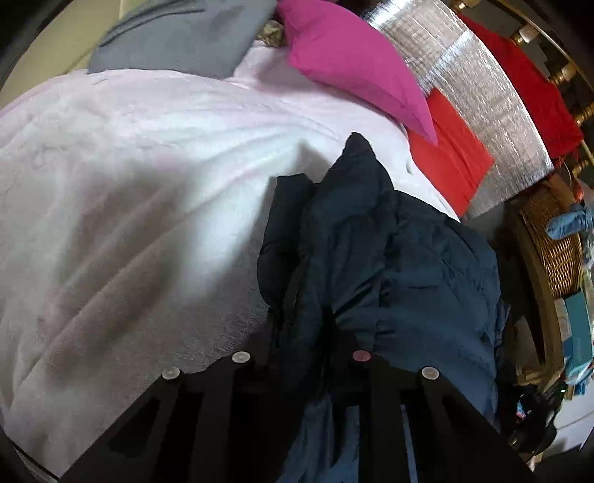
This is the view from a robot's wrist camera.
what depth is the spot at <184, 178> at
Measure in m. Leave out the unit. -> 0.144
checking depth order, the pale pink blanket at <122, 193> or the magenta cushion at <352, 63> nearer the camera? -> pale pink blanket
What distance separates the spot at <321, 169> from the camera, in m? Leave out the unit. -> 0.251
